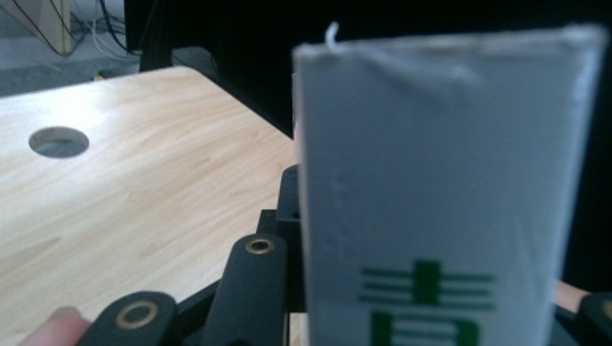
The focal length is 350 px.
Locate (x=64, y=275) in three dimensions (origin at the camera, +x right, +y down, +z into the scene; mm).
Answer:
(-183, 78, 259)

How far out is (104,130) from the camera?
38.2 centimetres

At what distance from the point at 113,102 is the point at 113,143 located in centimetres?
7.8

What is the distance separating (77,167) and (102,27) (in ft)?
5.659

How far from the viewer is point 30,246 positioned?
0.264 meters

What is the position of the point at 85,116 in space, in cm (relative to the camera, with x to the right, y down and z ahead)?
(-24.9, -6.4, 38.6)

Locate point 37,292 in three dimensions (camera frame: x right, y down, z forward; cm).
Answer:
(-19.1, 8.5, 24.3)

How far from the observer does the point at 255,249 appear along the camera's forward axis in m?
0.083

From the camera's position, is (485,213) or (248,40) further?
(248,40)

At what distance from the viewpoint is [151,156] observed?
0.382 meters

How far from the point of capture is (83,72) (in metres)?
1.424

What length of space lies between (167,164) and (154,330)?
34.8 centimetres

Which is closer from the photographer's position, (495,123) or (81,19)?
(495,123)

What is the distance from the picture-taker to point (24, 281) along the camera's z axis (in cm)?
24.5

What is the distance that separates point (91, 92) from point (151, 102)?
2.69 inches

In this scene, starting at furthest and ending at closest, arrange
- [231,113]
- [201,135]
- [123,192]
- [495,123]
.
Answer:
[231,113], [201,135], [123,192], [495,123]

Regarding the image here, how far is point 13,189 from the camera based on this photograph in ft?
0.955

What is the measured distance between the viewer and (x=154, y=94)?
468 mm

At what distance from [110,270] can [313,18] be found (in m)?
1.130

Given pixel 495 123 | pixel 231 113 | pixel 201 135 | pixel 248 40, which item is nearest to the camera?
pixel 495 123

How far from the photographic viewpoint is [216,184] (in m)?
0.390

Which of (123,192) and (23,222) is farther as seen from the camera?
(123,192)

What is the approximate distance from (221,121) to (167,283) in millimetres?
257
